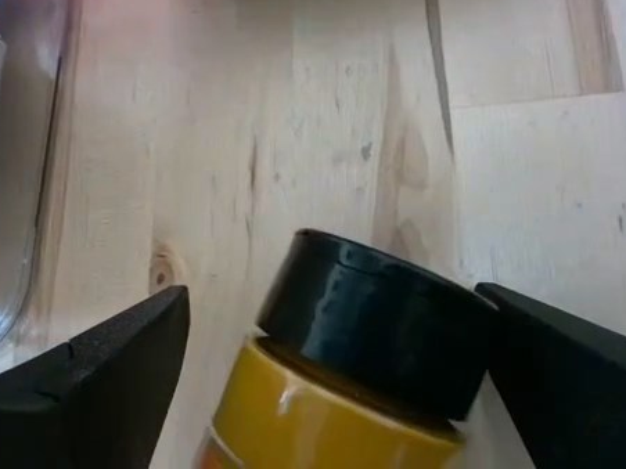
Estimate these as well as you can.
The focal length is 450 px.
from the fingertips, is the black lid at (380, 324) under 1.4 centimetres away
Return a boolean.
False
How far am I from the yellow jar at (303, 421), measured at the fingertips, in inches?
1.4 inches.
